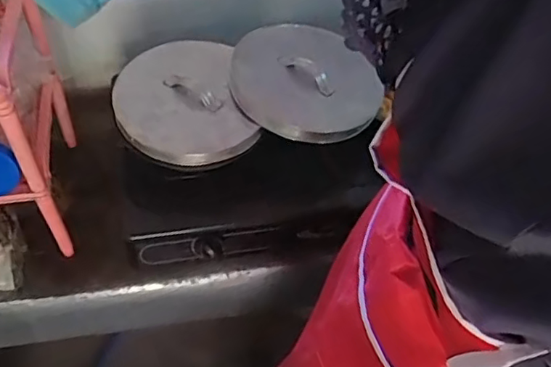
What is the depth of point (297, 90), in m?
0.921
